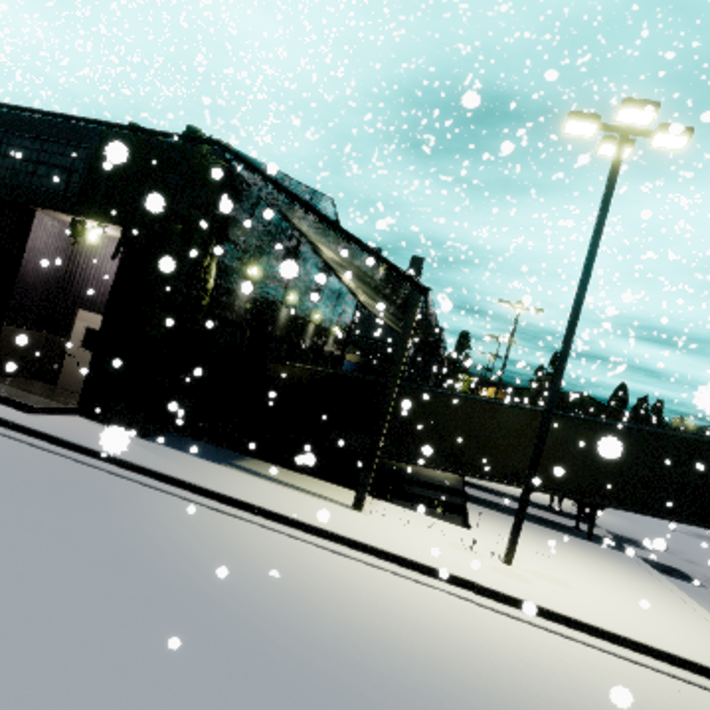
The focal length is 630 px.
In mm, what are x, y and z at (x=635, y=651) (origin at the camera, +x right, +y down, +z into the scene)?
(4527, 4903, 11312)

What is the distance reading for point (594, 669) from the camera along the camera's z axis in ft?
32.7

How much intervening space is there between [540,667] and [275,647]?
166 inches

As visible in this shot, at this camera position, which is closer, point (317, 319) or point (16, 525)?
point (16, 525)

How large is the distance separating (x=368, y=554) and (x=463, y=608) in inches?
77.4

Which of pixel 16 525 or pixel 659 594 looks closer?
pixel 16 525

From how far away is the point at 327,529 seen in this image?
12116 millimetres

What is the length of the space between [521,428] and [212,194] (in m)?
13.1

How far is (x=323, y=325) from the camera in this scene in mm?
32549

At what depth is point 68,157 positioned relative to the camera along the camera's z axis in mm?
16989

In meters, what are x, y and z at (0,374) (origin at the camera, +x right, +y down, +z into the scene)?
(-10.30, 0.57, 17.08)

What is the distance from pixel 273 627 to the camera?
754 cm

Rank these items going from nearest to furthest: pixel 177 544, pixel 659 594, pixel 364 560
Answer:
pixel 177 544
pixel 364 560
pixel 659 594

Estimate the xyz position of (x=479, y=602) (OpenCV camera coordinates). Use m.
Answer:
(2.04, 4.24, 11.34)

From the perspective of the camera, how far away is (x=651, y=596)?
15719 millimetres

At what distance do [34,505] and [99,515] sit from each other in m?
1.00

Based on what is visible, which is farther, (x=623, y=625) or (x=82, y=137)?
(x=82, y=137)

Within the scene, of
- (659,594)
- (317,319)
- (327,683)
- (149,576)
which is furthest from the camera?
(317,319)

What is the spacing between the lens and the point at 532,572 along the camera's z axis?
14.2m

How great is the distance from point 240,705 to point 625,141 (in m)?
13.6

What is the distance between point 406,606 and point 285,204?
11091 mm

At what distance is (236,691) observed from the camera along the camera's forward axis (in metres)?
5.85

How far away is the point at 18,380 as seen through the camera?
57.0ft
